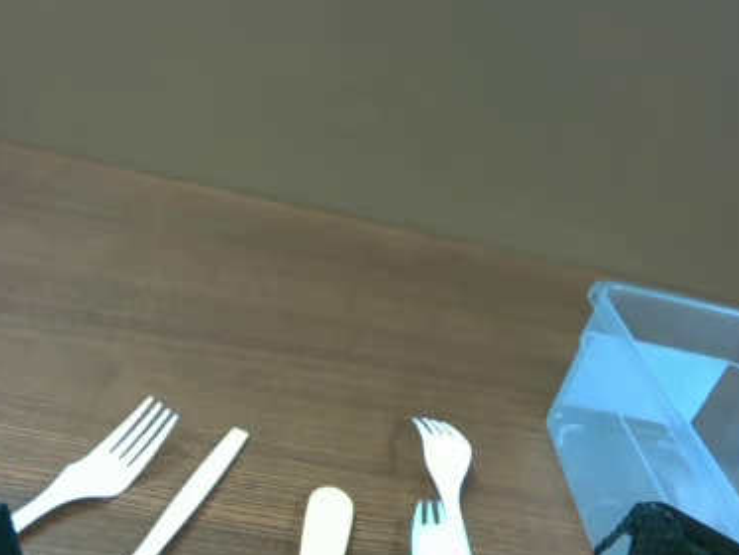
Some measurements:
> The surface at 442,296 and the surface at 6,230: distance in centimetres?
Looks like 33 centimetres.
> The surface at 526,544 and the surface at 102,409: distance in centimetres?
Looks like 23 centimetres.
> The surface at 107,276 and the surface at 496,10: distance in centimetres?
Looks like 37 centimetres.
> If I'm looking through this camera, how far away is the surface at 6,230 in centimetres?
Estimated at 44 centimetres.
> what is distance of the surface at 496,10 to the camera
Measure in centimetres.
About 53 centimetres.
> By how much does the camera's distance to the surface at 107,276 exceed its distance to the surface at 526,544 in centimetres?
I'd say 10 centimetres.
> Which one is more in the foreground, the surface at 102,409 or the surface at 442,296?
I'd say the surface at 102,409.
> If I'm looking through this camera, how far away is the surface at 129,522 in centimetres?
Estimated at 27 centimetres.
